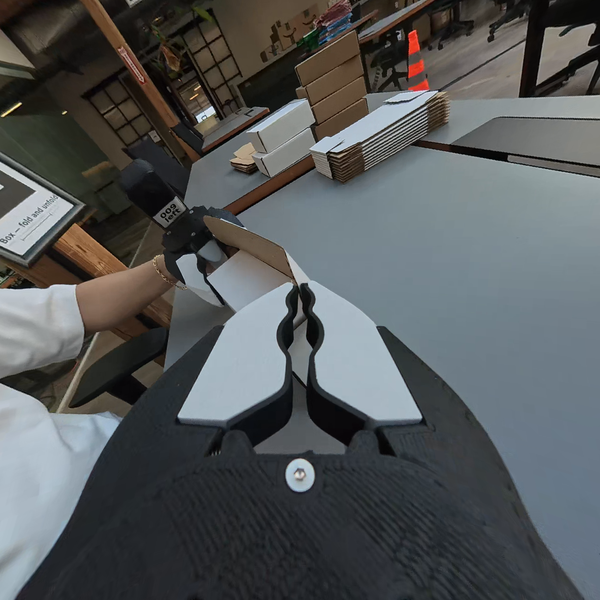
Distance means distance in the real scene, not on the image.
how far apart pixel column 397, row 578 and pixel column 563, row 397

About 21.2 cm.

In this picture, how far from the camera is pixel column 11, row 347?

About 34.8 cm.

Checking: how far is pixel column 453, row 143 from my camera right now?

About 45.6 cm.

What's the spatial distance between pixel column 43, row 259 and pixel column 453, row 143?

About 100.5 cm.

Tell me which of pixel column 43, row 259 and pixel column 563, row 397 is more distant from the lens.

Pixel column 43, row 259.

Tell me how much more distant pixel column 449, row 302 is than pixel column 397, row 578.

About 21.5 cm.

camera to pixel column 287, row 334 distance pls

About 9.8 cm.

